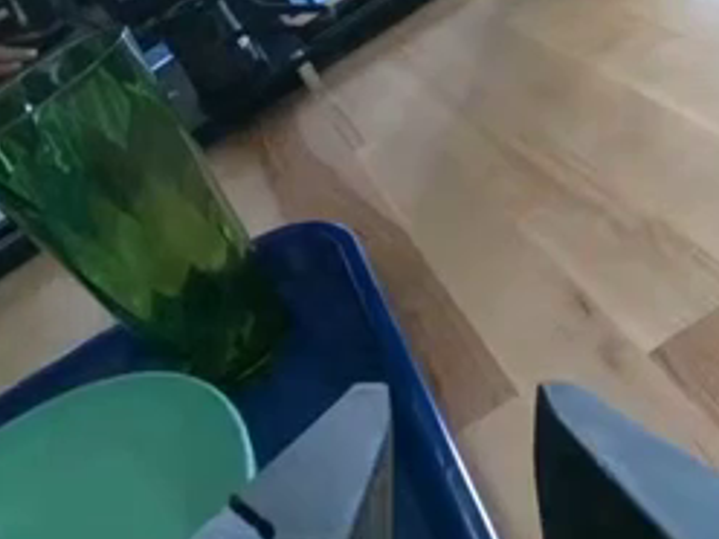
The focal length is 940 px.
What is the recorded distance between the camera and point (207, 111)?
2.452 ft

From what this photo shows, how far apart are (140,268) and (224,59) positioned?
1.163 ft

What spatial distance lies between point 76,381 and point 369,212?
0.184 meters

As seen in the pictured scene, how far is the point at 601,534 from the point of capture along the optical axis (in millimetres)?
82

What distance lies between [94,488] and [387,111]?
30.8cm

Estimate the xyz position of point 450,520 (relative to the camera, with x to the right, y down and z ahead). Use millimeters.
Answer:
(29, 79, 298)

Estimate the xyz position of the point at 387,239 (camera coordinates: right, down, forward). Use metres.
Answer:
(0.014, -0.016, 0.486)

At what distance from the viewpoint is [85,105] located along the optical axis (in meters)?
0.388

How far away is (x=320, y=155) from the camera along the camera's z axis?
61.5 cm

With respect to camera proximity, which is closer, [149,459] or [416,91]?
[149,459]

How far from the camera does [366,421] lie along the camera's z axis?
9.3 centimetres

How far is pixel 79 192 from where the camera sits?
1.300 ft

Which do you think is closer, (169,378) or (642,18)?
(169,378)

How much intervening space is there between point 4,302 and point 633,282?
0.511 m

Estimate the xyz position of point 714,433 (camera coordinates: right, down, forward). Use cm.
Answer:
(11.0, 5.1, 28.9)

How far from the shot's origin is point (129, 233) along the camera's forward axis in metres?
0.410

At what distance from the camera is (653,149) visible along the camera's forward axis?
42.5 centimetres

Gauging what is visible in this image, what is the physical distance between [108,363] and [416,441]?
0.226 meters

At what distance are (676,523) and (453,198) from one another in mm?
421

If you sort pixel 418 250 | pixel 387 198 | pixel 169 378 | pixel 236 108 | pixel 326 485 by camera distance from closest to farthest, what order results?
pixel 326 485, pixel 169 378, pixel 418 250, pixel 387 198, pixel 236 108

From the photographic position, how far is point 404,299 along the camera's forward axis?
0.436m

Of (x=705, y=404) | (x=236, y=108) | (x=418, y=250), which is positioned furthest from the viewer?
(x=236, y=108)

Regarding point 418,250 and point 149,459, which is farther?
point 418,250
